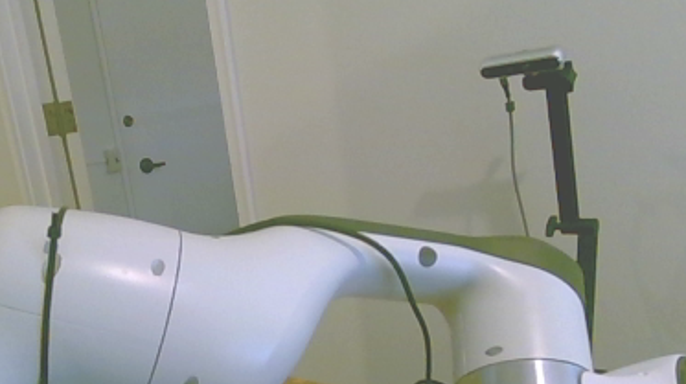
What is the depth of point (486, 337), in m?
0.485
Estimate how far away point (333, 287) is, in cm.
43.8
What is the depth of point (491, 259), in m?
0.503
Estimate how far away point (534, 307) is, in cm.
48.4
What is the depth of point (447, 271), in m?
0.494
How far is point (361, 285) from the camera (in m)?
0.488
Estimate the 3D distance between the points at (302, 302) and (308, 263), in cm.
2.9
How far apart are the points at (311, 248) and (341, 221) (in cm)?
4.4
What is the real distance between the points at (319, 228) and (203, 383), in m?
0.132
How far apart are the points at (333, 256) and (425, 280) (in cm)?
8.8
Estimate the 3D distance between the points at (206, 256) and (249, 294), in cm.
3.0
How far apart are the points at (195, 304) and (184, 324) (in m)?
0.012
